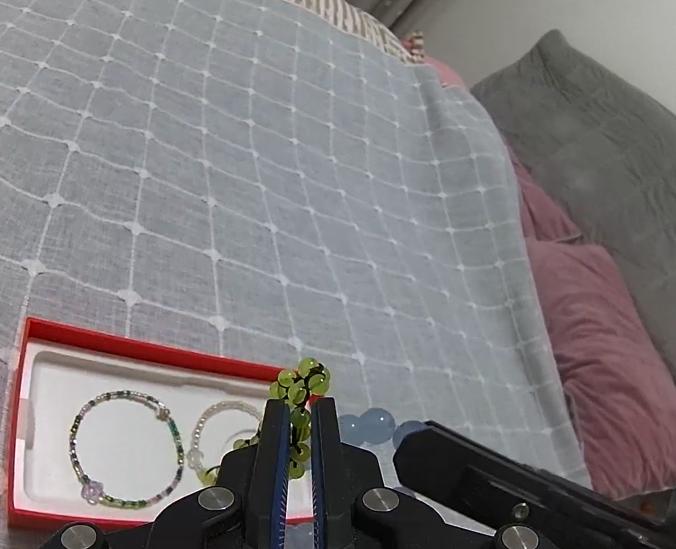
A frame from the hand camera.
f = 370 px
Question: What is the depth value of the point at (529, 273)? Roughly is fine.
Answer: Approx. 0.69 meters.

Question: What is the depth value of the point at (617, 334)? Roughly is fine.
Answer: Approx. 0.74 meters.

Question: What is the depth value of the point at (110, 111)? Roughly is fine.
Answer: Approx. 0.40 meters.

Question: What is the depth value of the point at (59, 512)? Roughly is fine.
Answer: Approx. 0.14 meters.

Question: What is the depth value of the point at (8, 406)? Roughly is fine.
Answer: Approx. 0.18 meters.

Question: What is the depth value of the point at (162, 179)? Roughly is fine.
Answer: Approx. 0.38 meters.

